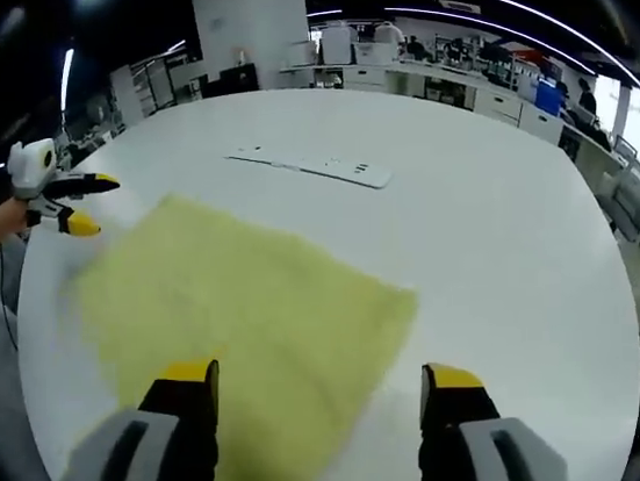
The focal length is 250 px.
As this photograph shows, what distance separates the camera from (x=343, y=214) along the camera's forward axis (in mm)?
263

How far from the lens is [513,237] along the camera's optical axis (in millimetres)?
219

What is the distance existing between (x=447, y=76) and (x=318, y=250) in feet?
7.775

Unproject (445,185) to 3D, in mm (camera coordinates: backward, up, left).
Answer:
(-296, 76, -170)

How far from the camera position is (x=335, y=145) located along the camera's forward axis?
399mm

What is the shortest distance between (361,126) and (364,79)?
1.770 meters

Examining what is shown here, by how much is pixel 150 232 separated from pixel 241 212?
5.24 inches

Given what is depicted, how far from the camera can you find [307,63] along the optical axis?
6.457 feet

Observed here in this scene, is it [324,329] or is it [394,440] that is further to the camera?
[324,329]

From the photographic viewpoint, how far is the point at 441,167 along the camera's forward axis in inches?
13.00

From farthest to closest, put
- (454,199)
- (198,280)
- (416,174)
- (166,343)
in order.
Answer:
(416,174) > (454,199) > (198,280) > (166,343)

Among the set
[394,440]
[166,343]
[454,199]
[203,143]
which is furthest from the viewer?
[203,143]

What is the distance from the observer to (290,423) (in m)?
0.120

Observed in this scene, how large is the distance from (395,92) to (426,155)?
2.150 meters

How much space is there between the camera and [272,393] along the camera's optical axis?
0.134 metres

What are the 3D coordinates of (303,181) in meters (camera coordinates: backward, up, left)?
(-0.319, 0.078, 0.021)

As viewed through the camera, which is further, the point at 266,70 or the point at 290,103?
the point at 266,70

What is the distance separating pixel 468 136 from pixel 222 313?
563 millimetres

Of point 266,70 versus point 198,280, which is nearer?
point 198,280

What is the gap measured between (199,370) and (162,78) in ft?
21.951

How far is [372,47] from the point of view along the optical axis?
1.566m

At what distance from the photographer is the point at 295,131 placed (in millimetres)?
470

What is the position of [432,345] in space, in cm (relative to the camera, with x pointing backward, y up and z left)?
(-15.2, -7.5, -8.2)
